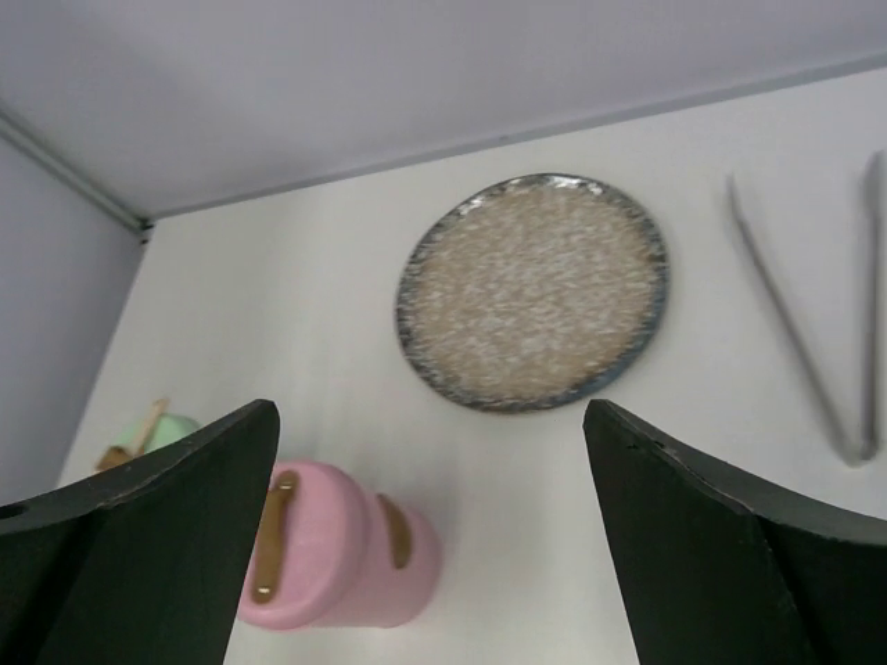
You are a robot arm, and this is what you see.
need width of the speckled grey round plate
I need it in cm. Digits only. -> 27.4
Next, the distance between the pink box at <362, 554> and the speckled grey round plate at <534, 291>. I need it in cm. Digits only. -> 31.1
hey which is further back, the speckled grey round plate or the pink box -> speckled grey round plate
